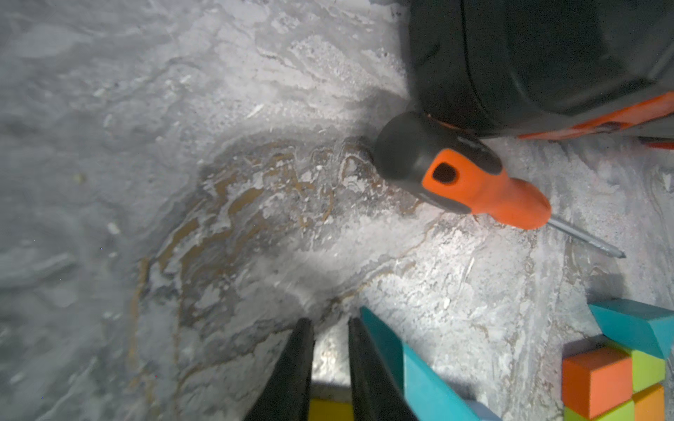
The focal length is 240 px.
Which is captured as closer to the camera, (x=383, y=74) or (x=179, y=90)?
(x=179, y=90)

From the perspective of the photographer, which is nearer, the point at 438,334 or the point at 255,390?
the point at 255,390

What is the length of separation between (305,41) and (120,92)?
0.070 m

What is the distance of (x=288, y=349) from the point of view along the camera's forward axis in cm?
7.5

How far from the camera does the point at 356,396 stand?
0.081 m

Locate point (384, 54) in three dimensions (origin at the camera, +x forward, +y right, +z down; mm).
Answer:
(116, 26, -67)

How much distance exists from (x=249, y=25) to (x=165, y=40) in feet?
0.100

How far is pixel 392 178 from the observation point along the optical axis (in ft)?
0.313

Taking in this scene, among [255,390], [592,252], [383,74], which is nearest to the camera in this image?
[255,390]

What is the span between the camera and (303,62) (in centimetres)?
10.1

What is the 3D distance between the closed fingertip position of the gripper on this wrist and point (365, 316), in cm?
1.9

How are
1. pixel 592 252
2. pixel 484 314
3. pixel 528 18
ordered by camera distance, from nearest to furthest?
pixel 528 18 → pixel 484 314 → pixel 592 252

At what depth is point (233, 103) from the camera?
9.1cm

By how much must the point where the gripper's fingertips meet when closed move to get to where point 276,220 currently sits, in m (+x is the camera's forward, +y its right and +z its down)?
(0.000, -0.023, -0.042)

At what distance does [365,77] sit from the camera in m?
0.112

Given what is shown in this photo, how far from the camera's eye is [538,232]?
0.159 meters

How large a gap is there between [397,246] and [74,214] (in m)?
0.122

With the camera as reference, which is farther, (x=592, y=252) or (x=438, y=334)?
(x=592, y=252)

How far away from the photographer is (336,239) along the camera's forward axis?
0.345ft

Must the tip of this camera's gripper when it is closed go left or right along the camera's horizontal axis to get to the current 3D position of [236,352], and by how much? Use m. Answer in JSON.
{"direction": "left", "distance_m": 0.036}

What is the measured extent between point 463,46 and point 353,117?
0.156ft

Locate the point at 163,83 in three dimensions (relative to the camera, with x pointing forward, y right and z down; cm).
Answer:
(8.2, -5.9, -3.8)

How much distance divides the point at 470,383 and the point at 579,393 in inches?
3.71

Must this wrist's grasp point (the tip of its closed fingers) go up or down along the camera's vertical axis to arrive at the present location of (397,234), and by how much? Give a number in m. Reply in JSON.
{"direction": "up", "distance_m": 0.034}

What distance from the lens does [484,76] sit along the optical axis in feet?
0.269

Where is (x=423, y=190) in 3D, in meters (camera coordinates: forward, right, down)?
(0.094, 0.036, -0.003)
